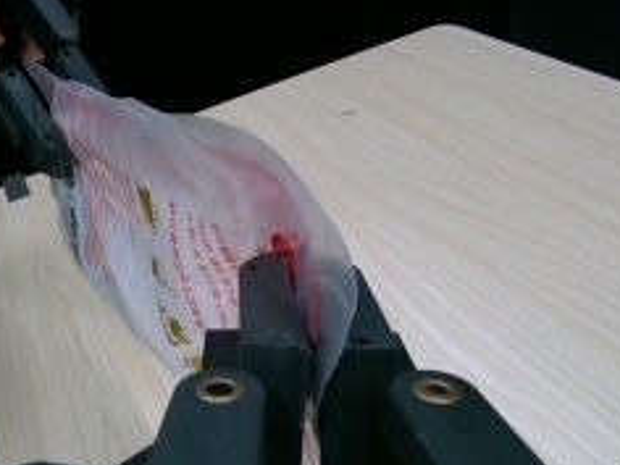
The distance from the camera to the spot at pixel (466,127) comes out to 52.3 centimetres.
The spot at pixel (592,369) sits 32.2 centimetres from the camera.
The depth of the spot at pixel (610,327) is 34.3 centimetres.
The camera is separated from the spot at pixel (374,59) by 65.0 centimetres.
Comparing how far the spot at pixel (413,27) and the spot at pixel (90,74) are from the camera, the nearer is the spot at pixel (90,74).
Relative to the camera, the spot at pixel (195,419) sits at a depth of 6.4 centimetres.
The vector from the spot at pixel (195,419) to the spot at pixel (413,27) has a length of 165.0 centimetres.
